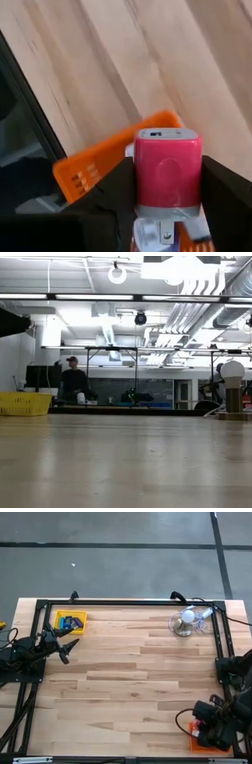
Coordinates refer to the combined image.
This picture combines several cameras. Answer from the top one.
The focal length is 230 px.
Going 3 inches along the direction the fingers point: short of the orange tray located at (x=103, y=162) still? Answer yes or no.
Yes
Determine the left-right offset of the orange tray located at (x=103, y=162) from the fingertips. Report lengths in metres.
0.060 metres left
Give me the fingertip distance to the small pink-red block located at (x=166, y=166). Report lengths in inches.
About 0.8 inches
